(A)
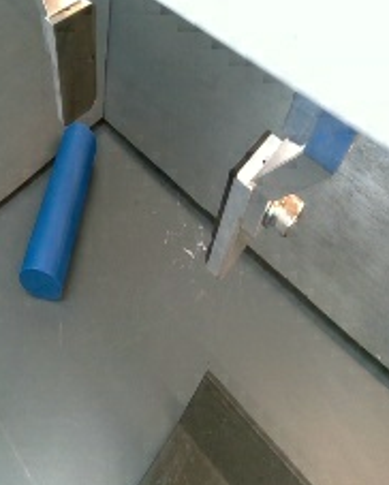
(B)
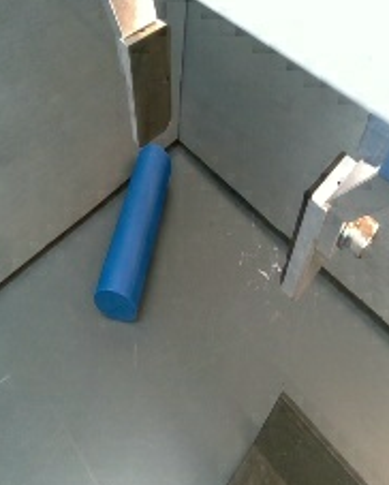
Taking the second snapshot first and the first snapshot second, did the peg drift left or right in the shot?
left
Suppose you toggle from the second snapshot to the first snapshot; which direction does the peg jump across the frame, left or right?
left
